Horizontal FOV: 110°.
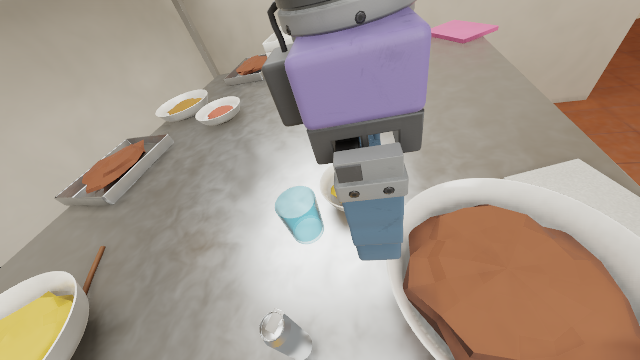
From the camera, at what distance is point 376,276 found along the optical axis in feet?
1.304

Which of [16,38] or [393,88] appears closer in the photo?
[393,88]

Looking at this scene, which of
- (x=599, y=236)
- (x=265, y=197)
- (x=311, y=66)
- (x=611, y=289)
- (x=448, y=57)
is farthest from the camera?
(x=448, y=57)

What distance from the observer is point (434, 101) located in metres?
0.731

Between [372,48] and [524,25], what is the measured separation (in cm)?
231.0

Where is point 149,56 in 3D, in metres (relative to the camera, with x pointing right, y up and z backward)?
(-1.214, 0.879, -1.624)

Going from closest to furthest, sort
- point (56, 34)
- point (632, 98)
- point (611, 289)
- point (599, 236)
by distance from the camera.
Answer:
point (611, 289), point (599, 236), point (56, 34), point (632, 98)

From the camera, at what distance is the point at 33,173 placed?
1.069 metres

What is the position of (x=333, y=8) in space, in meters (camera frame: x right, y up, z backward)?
(0.005, 0.060, -0.080)

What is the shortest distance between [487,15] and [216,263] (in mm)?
2203

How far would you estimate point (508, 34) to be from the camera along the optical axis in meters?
1.637

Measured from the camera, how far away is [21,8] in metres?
1.052

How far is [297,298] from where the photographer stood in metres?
0.402

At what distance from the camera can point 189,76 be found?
6.411 feet

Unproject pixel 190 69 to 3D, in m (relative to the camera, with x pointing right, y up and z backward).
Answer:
(-1.117, 0.953, -1.967)

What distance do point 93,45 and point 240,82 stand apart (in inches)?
34.81

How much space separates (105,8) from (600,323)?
2.285 metres

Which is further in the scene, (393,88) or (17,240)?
(17,240)

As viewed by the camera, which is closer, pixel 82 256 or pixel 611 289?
pixel 611 289

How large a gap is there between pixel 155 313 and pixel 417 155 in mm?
667

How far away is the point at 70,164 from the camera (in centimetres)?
119.6

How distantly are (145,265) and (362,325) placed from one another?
506mm

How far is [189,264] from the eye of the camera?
19.90 inches
